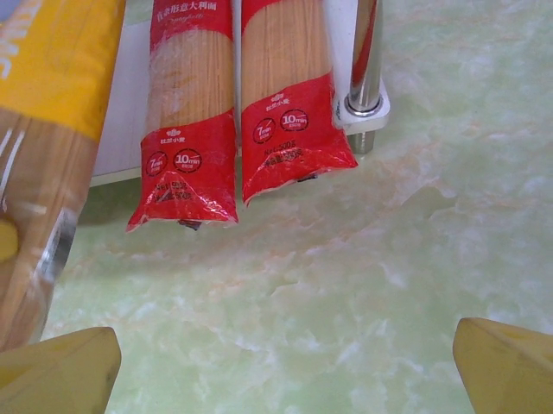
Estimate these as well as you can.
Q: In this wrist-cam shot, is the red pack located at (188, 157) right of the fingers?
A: No
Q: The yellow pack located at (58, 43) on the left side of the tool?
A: Yes
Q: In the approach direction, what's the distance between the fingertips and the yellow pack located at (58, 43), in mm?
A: 141
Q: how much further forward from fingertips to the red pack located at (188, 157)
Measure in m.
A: 0.175
